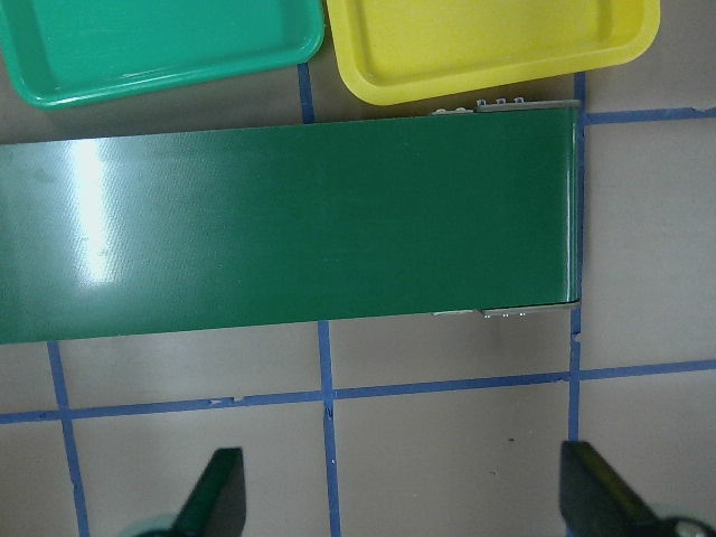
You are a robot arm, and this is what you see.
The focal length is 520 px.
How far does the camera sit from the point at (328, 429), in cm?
49.9 centimeters or so.
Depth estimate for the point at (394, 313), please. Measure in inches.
Roughly 16.0 inches.
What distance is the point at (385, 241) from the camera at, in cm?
Around 39.8 centimeters.
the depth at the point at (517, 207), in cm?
About 39.8 centimeters.
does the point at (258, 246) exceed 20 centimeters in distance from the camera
Yes
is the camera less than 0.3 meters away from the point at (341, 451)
No
